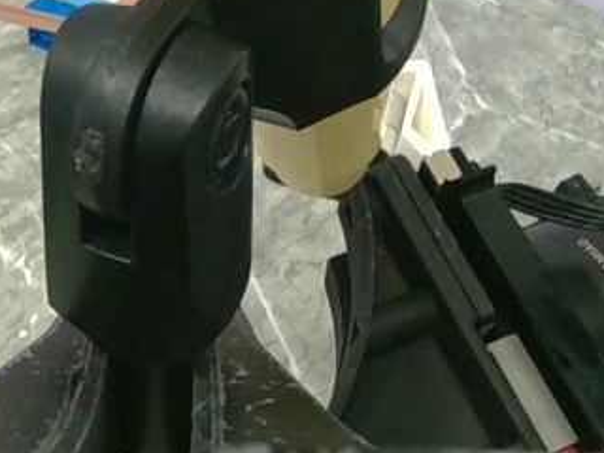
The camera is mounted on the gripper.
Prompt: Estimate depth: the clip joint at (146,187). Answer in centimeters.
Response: Somewhere near 8.2 centimeters.

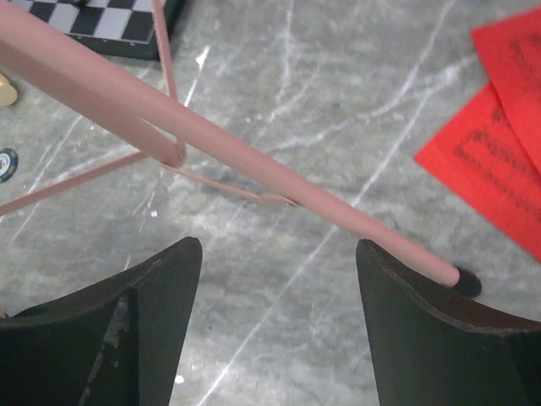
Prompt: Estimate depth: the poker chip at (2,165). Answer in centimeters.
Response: Somewhere near 41.1 centimeters.

